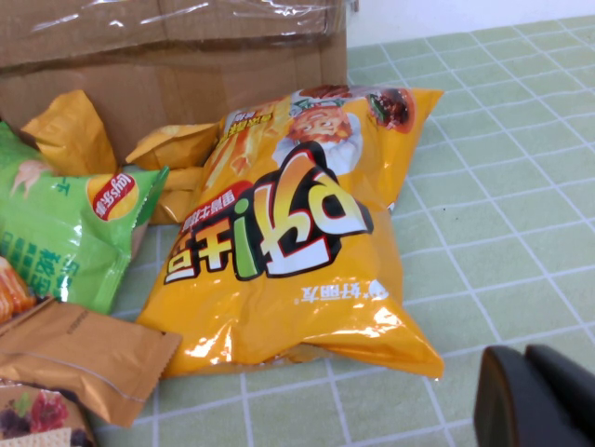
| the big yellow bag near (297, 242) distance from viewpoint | 296 mm |
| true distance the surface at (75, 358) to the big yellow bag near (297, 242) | 125 mm |
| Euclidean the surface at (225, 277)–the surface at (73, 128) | 181 mm |
